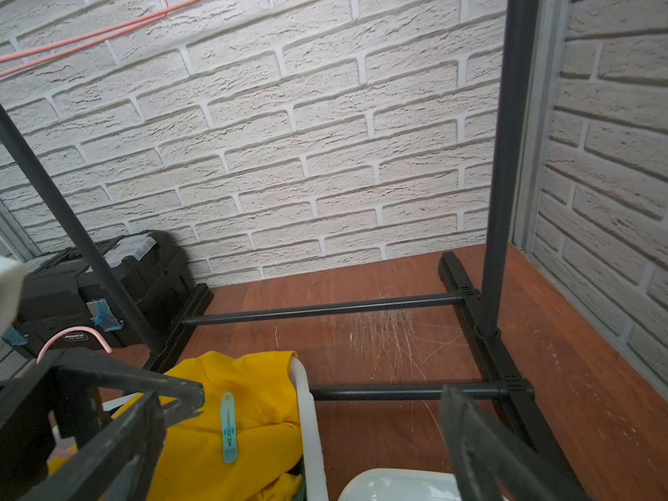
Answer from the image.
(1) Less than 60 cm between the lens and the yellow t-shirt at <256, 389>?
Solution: yes
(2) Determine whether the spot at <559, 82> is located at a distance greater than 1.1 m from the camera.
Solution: no
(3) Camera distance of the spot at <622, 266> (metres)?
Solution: Approximately 0.398 m.
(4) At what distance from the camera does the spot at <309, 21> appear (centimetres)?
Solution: That's 46.9 cm.
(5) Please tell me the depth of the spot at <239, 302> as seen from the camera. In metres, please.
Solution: About 0.645 m from the camera.
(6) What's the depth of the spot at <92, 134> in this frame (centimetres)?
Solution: 54.3 cm from the camera.
